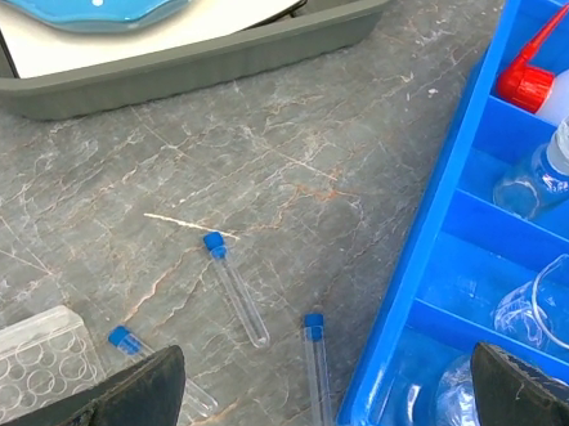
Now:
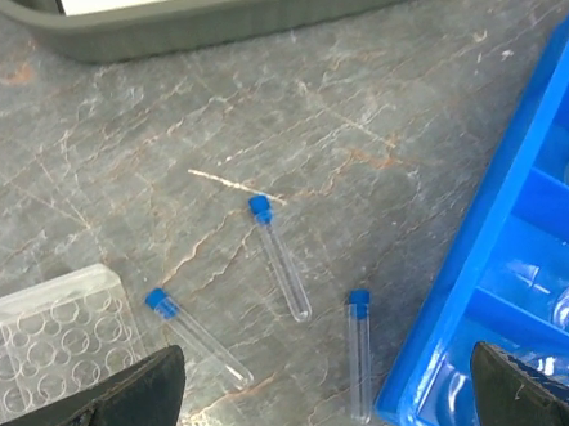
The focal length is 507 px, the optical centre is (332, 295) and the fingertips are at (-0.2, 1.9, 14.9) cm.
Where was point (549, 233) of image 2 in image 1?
[482, 248]
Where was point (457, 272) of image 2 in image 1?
[398, 286]
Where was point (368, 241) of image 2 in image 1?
[319, 268]
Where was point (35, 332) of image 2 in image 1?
[0, 377]
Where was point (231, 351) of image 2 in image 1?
[194, 381]
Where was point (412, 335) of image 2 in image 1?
[366, 351]
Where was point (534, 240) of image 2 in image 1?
[471, 255]
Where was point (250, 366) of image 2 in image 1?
[214, 393]
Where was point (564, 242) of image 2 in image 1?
[498, 256]
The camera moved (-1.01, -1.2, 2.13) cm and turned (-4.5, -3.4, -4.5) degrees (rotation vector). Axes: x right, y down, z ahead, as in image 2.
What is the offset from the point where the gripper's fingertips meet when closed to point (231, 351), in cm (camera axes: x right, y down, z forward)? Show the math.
Match in image 1: (194, 381)
Lens distortion: small
With the camera's turn undone = (194, 381) rotated by (4.5, 3.4, 4.5) degrees = (222, 330)
Disparity in y = 330 − 351 = -21 px
Pixels from centre = 330 − 295 = 35 px
Depth = (focal length × move down − pixels from centre × move ahead) ÷ disparity = (507 × (-1.2) − 35 × 2.13) ÷ (-21) = (-608.4 − 74.55) ÷ (-21) = -682.95 ÷ (-21) = 32.5 cm
Right of the camera = (x − centre x) × depth ÷ focal length = (231 − 332) × 32.5 ÷ 507 = -6.5 cm
Down from the camera = (y − centre y) × depth ÷ focal length = (351 − 295) × 32.5 ÷ 507 = 3.6 cm
From the fingertips = (right, down, depth) − fingertips = (-6.5, 3.6, 32.5) − (-0.2, 1.9, 14.9) = (-6.3, 1.7, 17.6) cm
Between the fingers? no
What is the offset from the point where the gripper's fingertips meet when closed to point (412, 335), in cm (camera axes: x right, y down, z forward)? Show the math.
Match in image 1: (366, 351)
Lens distortion: small
With the camera's turn undone = (366, 351) rotated by (4.5, 3.4, 4.5) degrees = (393, 315)
Disparity in y = 315 − 335 = -20 px
Pixels from centre = 315 − 295 = 20 px
Depth = (focal length × move down − pixels from centre × move ahead) ÷ disparity = (507 × (-1.2) − 20 × 2.13) ÷ (-20) = (-608.4 − 42.6) ÷ (-20) = -651 ÷ (-20) = 32.5 cm
Right of the camera = (x − centre x) × depth ÷ focal length = (412 − 332) × 32.5 ÷ 507 = 5.1 cm
Down from the camera = (y − centre y) × depth ÷ focal length = (335 − 295) × 32.5 ÷ 507 = 2.6 cm
From the fingertips = (right, down, depth) − fingertips = (5.1, 2.6, 32.5) − (-0.2, 1.9, 14.9) = (5.3, 0.7, 17.6) cm
Between the fingers? no
